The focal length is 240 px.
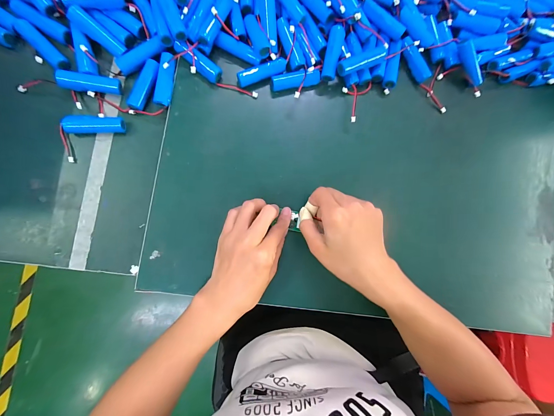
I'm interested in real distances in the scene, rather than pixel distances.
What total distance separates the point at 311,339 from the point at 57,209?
409 mm

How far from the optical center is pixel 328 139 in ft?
1.163

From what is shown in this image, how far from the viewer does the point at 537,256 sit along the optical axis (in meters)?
0.385

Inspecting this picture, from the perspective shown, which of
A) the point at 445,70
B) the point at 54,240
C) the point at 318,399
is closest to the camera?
the point at 318,399

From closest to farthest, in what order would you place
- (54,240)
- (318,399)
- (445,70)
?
(318,399) < (54,240) < (445,70)

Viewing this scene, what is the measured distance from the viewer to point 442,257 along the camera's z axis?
19.03 inches

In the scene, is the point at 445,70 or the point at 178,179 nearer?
the point at 178,179

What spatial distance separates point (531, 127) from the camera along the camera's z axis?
0.411 m

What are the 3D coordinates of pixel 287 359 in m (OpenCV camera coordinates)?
(0.016, 0.239, 0.386)

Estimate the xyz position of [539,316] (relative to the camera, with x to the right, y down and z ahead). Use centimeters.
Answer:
(40.4, 16.7, 37.7)

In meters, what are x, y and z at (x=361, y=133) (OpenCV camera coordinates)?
(0.123, -0.109, 0.358)

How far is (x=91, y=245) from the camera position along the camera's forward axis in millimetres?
316

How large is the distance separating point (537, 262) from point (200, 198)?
52.4 centimetres

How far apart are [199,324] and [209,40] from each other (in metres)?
0.345

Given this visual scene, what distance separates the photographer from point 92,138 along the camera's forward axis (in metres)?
0.323

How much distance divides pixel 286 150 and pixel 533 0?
0.451m

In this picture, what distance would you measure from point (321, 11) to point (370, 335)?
0.539m

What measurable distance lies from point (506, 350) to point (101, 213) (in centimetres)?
113.4

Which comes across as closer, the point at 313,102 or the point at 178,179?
the point at 178,179

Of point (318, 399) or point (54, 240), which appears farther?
point (54, 240)

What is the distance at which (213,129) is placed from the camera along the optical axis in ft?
1.083

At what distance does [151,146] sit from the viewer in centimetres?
32.5

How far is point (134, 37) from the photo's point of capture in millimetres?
327
